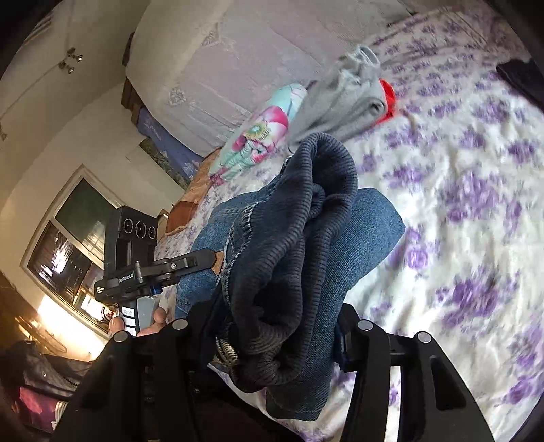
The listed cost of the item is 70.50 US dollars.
1. Along the viewing direction, how far away is the surface at (321, 357)? Report lengths in mm. Roughly is fine. Spell it out.
Eighty-three millimetres
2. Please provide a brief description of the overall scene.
The wide-angle view shows an indoor room with a surface covered by a white sheet bearing a purple floral pattern. A black gripper is positioned over it with a dark blue fabric item, and a grey cloth and a colourful patterned item lie farther back. Pale walls and a framed window or panel are visible to the left.
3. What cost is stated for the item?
70.50 US dollars
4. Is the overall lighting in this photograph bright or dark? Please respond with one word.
Bright
5. Give me the depth of the spot near (221, 75). Report lengths in mm. Roughly is fine. Spell it out.
Eight hundred eight millimetres
6. Camera distance of the surface at (222, 299)? Report lengths in mm. Roughly is fine. Spell it out.
Ninety-four millimetres
7. Let me know the depth of the surface at (133, 353). Report lengths in mm. Roughly is fine. Spell it out.
Fifty-eight millimetres
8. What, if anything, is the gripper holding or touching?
The gripper is holding a bunched, dark blue denim-like fabric item.
